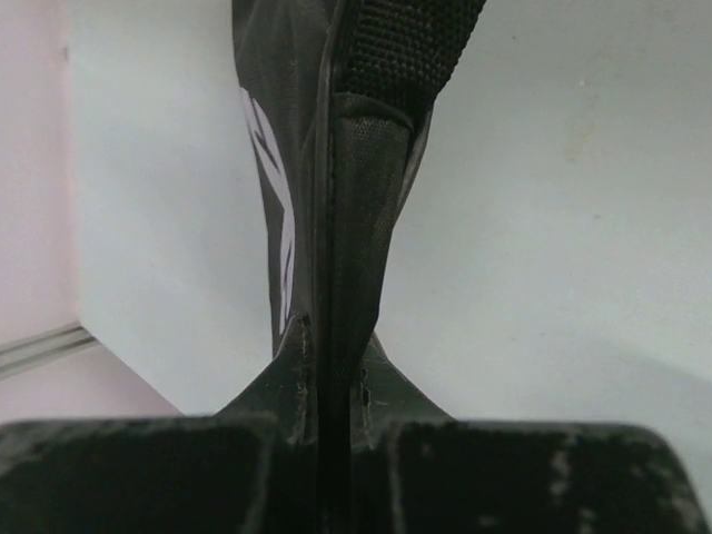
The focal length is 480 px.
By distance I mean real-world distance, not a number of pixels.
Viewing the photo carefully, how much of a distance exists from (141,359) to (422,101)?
0.582 m

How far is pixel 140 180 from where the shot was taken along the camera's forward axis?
1.601 ft

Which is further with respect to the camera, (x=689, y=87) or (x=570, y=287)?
(x=570, y=287)

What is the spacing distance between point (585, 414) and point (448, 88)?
0.677 feet

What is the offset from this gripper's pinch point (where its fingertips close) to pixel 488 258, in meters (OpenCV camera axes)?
(0.086, -0.023, 0.142)

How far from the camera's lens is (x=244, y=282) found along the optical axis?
43.0 centimetres

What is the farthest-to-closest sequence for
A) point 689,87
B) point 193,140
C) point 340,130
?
point 193,140
point 689,87
point 340,130

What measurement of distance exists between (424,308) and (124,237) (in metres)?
0.376

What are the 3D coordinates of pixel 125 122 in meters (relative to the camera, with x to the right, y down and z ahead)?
(-0.236, -0.147, 0.482)

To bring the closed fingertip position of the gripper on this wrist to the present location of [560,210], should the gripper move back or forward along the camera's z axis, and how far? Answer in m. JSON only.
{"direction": "forward", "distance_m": 0.113}

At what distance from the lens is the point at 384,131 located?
0.080 meters

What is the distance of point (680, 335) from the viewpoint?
0.795ft

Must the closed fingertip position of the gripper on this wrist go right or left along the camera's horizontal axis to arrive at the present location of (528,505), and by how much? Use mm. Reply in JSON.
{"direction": "right", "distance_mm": 17}

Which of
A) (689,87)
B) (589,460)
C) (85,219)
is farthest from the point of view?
(85,219)

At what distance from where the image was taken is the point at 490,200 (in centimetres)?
28.3

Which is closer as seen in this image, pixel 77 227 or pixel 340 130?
pixel 340 130

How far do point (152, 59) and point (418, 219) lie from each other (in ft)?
0.993

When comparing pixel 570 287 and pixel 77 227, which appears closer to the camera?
pixel 570 287

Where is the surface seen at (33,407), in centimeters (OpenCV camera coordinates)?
(-39.2, 17.1, 56.8)

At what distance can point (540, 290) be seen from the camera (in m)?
0.278

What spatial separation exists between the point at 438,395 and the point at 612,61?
225 millimetres

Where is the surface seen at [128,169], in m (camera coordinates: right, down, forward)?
(-0.240, -0.102, 0.496)

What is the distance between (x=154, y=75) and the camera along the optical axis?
0.438 metres

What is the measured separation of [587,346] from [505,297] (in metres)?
0.052

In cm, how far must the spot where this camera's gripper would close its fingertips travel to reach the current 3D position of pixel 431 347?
19.3

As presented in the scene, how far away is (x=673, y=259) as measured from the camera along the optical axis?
0.777ft

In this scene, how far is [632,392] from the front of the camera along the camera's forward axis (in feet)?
0.860
